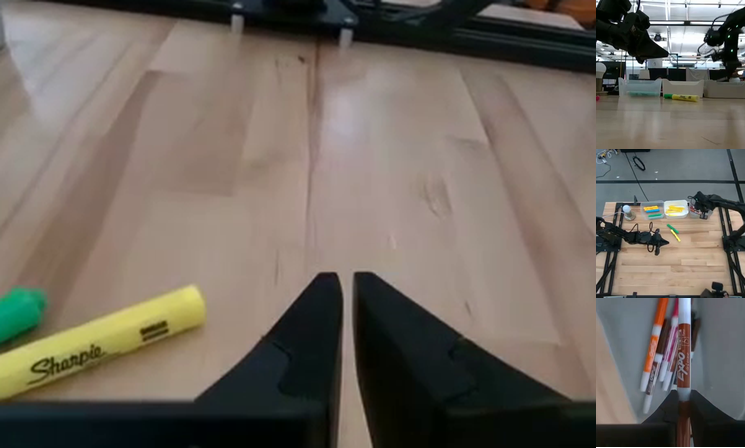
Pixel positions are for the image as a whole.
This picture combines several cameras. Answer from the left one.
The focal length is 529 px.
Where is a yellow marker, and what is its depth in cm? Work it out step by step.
Pixel: (44, 370)
Opposite edges: (34, 340), (50, 381)
Apparent size = √((50 − 34)² + (381 − 340)²) = 44 px
Actual size ≈ 1.8 cm
Depth = focal length × actual size ÷ apparent size = 529 × 1.8 ÷ 44 = 21.6 cm
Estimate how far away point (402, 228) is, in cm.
31.8
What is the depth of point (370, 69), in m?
0.481
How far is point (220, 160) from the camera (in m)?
0.348
